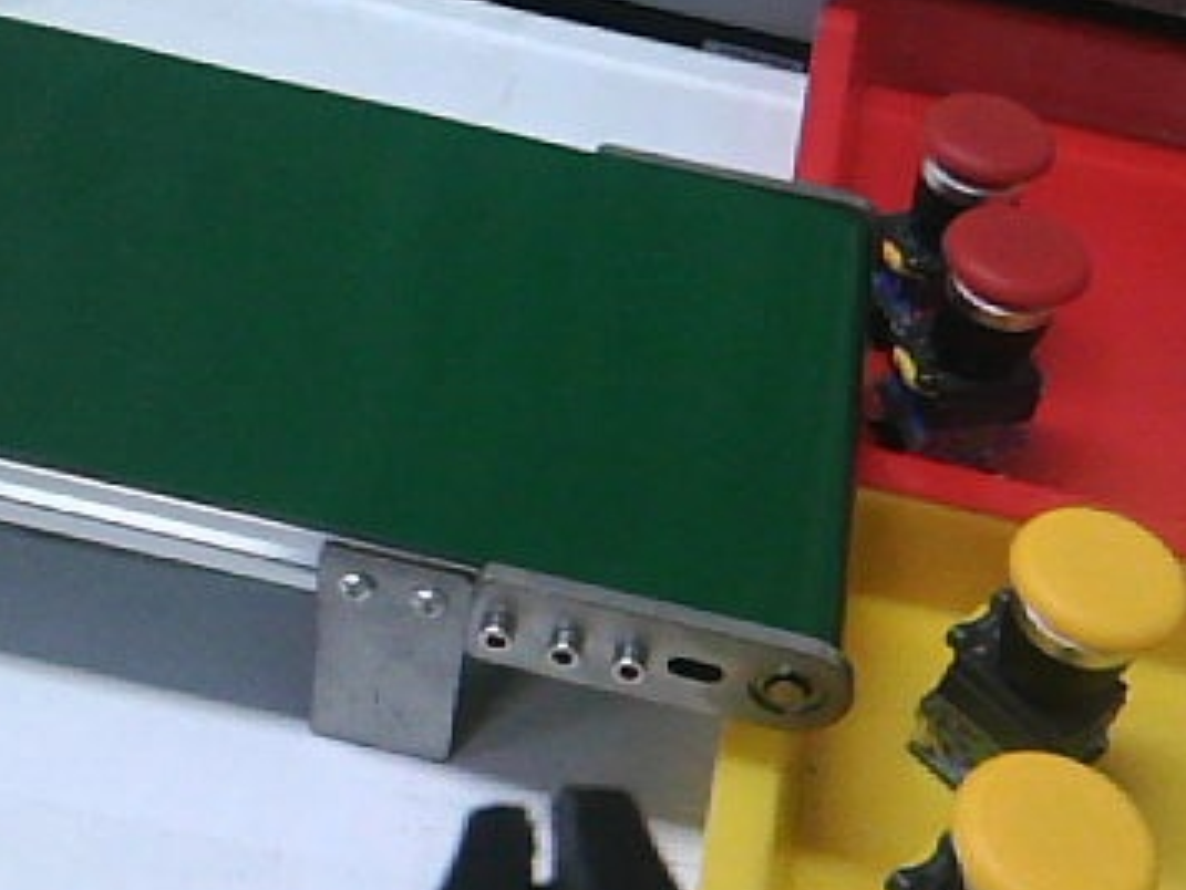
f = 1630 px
Operator: To make 'the red button located at x=991, y=144 is ___ the camera than the yellow button located at x=1058, y=851' false, which would you put in the blank, closer to or farther from?
1. closer to 2. farther from
Robot: 1.
Operator: Where would you grab the yellow button located at x=1058, y=851, its left or right side, to pull it out toward the nearest side edge of the image?
1. right 2. left
Robot: 1.
Operator: If the gripper traveled in a straight line from the camera to each object, which trip would be longer, the red button located at x=991, y=144 or the yellow button located at x=1058, y=851?
1. the yellow button 2. the red button
Robot: 2.
Operator: The yellow button located at x=1058, y=851 would vanish from the frame earliest under a pan in which direction, left or right?
1. left 2. right
Robot: 1.
